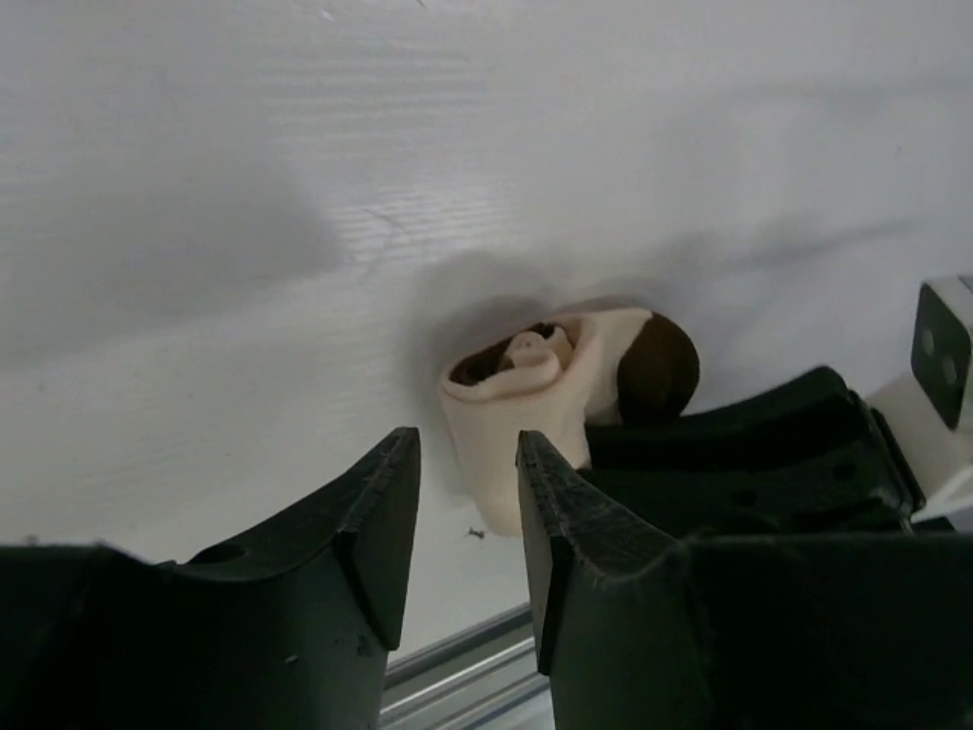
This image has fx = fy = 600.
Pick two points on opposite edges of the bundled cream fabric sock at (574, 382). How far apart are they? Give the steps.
Actual size ≈ 10.7 cm
Edge pixels: (461, 467), (661, 317)
Apparent size = √((661 − 461)² + (467 − 317)²) = 250 px
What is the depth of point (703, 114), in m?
0.23
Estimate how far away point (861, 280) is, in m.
0.36
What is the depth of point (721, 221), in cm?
26.8
